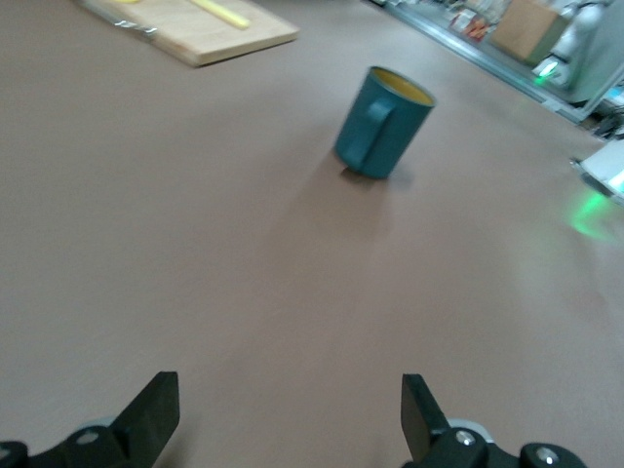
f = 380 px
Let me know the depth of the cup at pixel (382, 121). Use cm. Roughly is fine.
37
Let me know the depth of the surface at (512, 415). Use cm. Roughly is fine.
26
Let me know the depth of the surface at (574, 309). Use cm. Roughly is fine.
40
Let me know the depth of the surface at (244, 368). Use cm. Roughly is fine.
20
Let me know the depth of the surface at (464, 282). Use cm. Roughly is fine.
35
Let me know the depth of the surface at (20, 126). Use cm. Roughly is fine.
27
